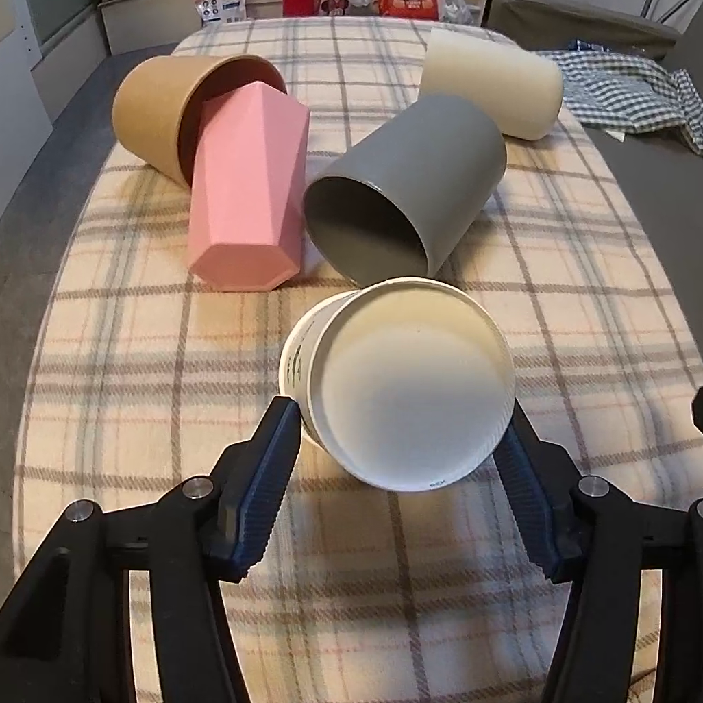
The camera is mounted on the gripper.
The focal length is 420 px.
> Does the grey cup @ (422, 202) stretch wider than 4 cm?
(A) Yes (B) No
A
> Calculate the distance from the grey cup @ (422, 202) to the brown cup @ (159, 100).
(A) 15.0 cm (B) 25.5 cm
A
